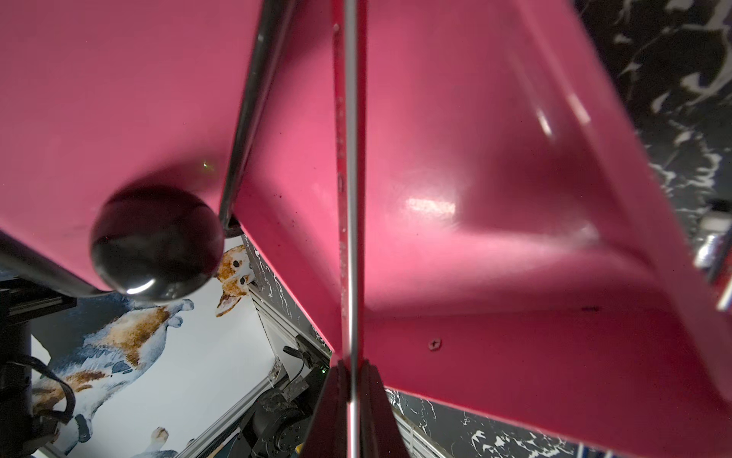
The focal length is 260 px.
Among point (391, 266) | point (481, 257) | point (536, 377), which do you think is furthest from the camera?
point (391, 266)

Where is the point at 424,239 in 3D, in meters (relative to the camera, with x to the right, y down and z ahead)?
(0.032, 0.003, 0.119)

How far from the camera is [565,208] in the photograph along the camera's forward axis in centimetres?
8.2

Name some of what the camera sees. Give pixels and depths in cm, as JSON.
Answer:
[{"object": "black knob", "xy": [156, 242], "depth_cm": 6.6}, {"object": "pink tray", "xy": [515, 190], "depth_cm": 8.7}]

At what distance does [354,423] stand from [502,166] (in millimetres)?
86

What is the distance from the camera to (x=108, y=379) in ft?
1.592

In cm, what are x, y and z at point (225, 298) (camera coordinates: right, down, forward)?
(-31.4, 14.8, 62.1)

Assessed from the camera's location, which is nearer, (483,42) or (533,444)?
(483,42)

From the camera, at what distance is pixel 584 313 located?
0.093m

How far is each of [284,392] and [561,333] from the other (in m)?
0.420

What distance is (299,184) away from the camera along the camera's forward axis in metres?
0.151

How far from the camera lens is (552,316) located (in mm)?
100

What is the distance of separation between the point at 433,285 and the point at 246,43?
0.386 ft

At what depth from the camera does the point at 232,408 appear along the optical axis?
69.4cm

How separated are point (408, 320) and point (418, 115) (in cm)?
10.7

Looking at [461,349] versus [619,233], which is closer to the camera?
[619,233]

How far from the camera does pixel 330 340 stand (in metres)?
0.175

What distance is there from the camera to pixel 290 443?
0.347 metres
